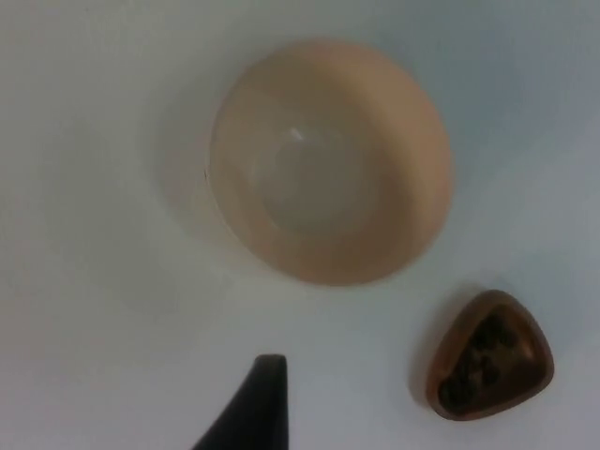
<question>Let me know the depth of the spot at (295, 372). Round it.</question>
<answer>37 centimetres.</answer>
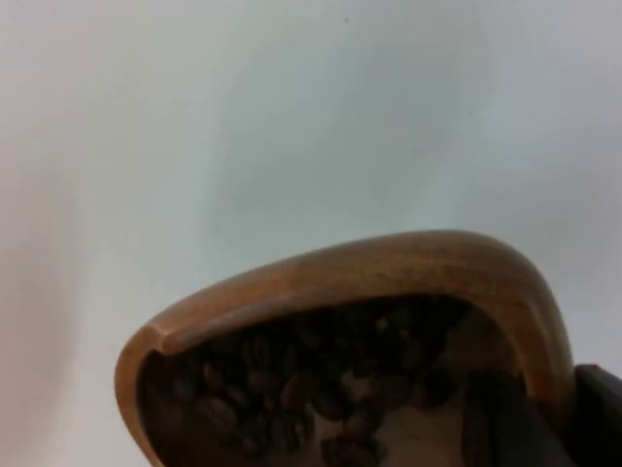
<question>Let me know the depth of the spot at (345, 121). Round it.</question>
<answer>26 centimetres.</answer>
